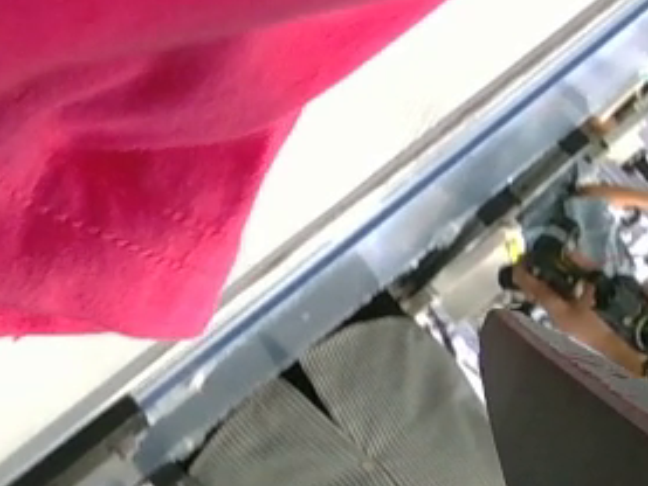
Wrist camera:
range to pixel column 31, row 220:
10.3 cm
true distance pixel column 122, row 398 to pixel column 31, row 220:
29.7 cm
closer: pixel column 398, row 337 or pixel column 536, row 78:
pixel column 536, row 78
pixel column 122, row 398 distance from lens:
38.7 cm
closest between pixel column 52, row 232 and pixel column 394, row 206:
pixel column 52, row 232
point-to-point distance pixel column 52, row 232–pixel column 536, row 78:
38.2 cm
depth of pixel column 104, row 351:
28.8 cm
